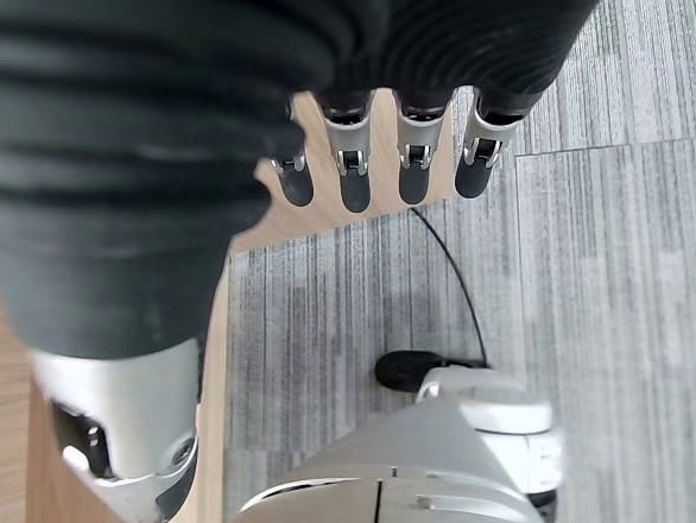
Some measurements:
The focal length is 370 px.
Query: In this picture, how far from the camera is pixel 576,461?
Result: Its depth is about 0.544 meters.
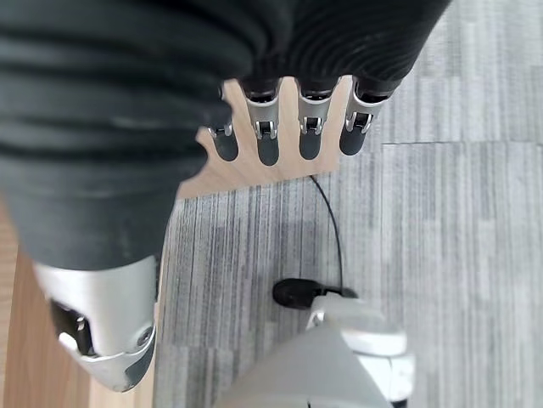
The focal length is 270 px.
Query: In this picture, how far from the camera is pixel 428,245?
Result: Its depth is about 0.579 meters.
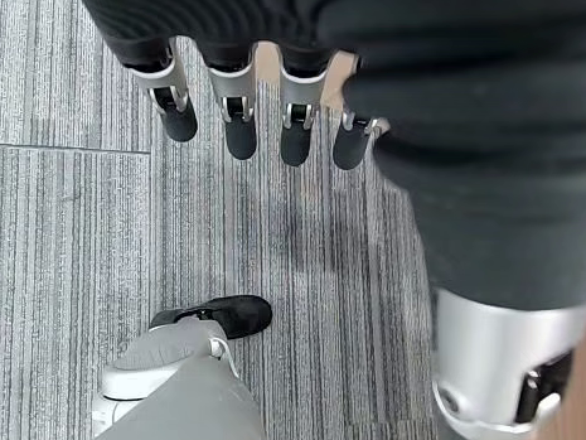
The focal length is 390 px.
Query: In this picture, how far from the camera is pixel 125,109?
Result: Its depth is about 0.611 meters.
